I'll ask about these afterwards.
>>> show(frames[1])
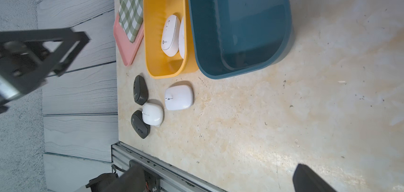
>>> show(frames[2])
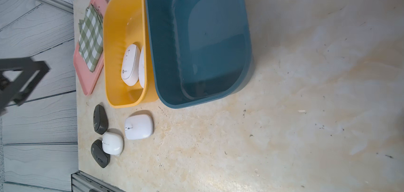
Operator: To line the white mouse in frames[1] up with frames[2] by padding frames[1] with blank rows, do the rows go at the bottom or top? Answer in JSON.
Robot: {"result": "top"}
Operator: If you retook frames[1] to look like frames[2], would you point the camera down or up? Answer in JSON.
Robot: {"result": "up"}
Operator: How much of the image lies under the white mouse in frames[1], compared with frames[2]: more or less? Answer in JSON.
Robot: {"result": "more"}
